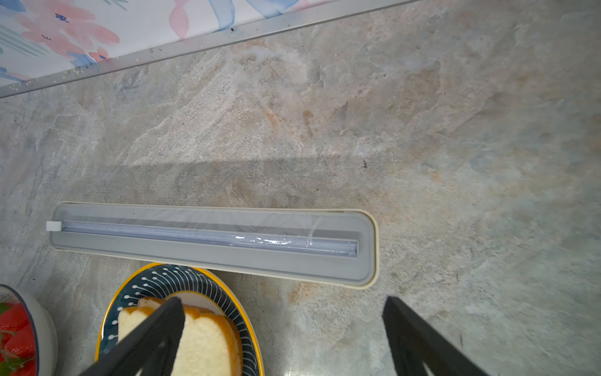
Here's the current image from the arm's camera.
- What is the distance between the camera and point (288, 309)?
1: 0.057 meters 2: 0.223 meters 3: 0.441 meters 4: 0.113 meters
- 2
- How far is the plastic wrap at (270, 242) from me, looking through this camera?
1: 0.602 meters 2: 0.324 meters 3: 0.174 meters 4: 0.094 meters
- 3
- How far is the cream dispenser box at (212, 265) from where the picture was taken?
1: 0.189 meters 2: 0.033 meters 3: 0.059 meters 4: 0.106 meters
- 1
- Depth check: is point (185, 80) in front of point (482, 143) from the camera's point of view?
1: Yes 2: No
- 2
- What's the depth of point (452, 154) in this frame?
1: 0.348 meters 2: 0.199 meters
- 2
